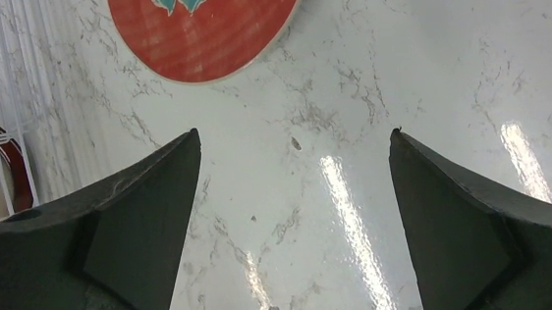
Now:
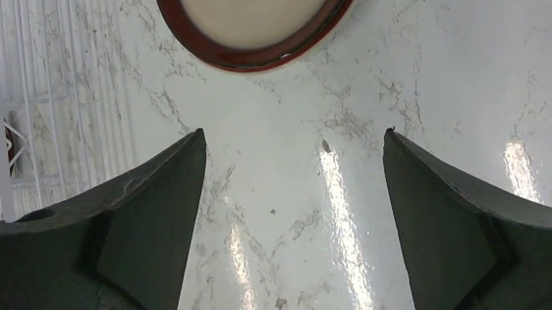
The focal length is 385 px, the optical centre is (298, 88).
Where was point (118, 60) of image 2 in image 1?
[85, 88]
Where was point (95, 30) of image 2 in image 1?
[59, 62]
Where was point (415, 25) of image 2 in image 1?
[365, 10]
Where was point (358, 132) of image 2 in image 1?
[325, 125]
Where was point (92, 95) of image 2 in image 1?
[64, 127]
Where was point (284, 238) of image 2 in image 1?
[268, 244]
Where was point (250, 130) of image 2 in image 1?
[221, 139]
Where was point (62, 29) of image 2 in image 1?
[27, 66]
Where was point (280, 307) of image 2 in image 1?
out of view
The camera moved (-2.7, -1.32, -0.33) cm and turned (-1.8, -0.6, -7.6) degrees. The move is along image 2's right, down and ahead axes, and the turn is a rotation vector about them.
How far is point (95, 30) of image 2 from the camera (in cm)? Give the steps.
Same point in image 1: (59, 62)
Lens distortion: small
With the camera's turn undone = (59, 62) rotated by (1.8, 0.6, 7.6) degrees = (70, 19)
Disparity in x = 70 − 95 = -25 px
Pixels from centre = 70 − 298 = -228 px
Depth = (focal length × move right − pixels from centre × move ahead) / disparity = (385 × (-2.7) − (-228) × (-0.33)) / (-25) = (-1039.5 − 75.24) / (-25) = -1114.74 / (-25) = 44.6 cm
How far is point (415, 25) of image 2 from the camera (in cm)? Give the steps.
Same point in image 1: (365, 10)
Lens distortion: small
With the camera's turn undone = (365, 10) rotated by (1.8, 0.6, 7.6) degrees = (380, 7)
Disparity in x = 380 − 415 = -35 px
Pixels from centre = 380 − 298 = 82 px
Depth = (focal length × move right − pixels from centre × move ahead) / disparity = (385 × (-2.7) − 82 × (-0.33)) / (-35) = (-1039.5 − (-27.06)) / (-35) = -1012.44 / (-35) = 28.9 cm
